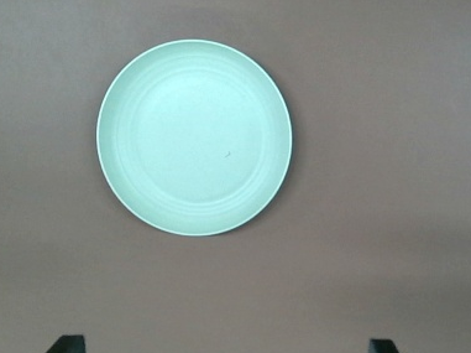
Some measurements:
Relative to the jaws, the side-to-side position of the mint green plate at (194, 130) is 0.07 m left.
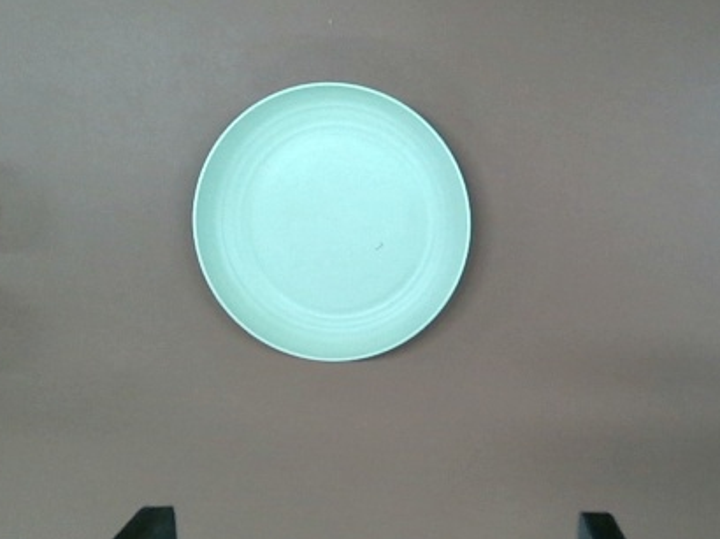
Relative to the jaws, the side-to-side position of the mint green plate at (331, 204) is 0.07 m left.
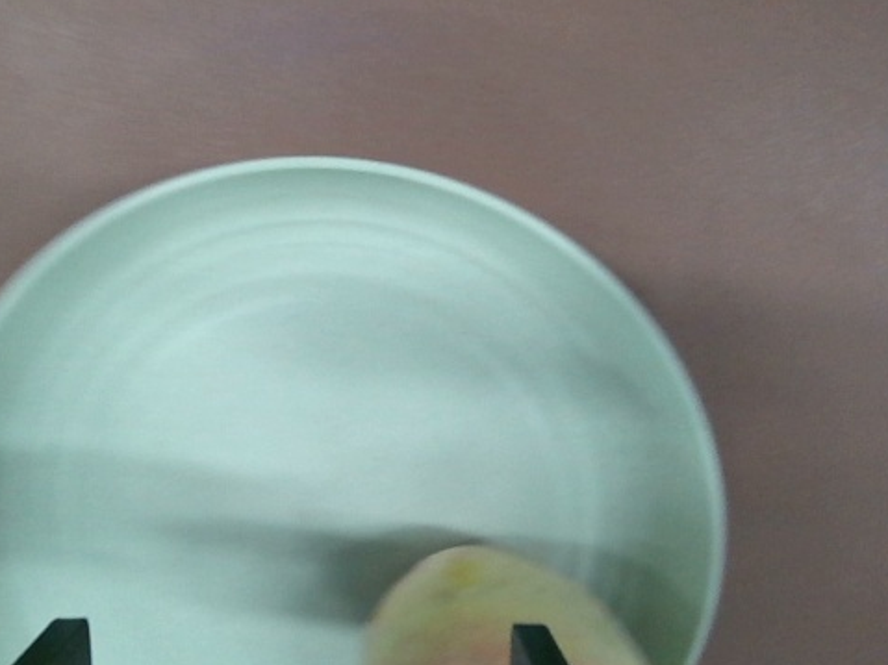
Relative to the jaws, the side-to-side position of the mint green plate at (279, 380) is 0.01 m left.
